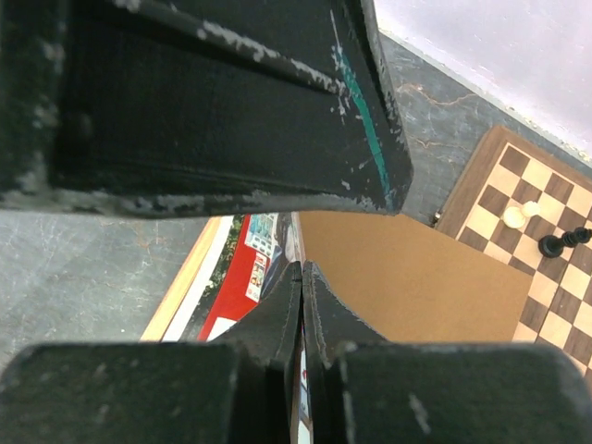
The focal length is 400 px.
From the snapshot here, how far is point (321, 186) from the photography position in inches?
3.14

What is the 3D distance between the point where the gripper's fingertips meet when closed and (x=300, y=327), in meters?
0.055

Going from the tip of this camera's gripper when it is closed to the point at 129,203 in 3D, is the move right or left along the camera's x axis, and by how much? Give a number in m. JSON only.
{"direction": "left", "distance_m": 0.023}

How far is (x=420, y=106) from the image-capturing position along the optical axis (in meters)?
0.504

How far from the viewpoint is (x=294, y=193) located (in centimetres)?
7.4

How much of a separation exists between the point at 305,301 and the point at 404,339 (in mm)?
320

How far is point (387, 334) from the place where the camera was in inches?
15.38

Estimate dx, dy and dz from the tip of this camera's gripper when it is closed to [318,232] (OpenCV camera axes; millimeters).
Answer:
(21, -7, 265)

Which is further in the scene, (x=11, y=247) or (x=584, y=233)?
(x=11, y=247)

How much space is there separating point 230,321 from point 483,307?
25.3 centimetres

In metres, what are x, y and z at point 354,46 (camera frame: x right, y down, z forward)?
(0.011, -0.033, 0.076)

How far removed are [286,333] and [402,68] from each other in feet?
1.678

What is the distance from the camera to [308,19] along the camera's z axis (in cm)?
6.8

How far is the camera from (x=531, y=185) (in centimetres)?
45.5

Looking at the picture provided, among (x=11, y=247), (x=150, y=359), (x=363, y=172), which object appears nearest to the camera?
(x=150, y=359)

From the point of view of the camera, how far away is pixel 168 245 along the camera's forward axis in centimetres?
42.5

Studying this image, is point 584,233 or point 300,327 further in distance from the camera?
point 584,233

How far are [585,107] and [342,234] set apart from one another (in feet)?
1.130

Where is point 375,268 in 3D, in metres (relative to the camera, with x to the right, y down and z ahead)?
(0.081, 0.048, 0.406)

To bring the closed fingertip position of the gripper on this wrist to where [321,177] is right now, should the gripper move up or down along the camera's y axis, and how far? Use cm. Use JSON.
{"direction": "up", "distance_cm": 2.7}

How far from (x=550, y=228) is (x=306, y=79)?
470 millimetres

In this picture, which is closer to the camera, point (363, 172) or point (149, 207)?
point (149, 207)

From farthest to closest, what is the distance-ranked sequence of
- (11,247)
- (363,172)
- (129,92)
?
(11,247) > (363,172) > (129,92)

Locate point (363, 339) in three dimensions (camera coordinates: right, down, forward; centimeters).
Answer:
(1.3, 2.3, 7.7)

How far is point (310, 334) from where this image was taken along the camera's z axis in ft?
0.268

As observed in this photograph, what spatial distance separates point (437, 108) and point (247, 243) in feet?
0.998

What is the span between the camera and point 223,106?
2.49 inches
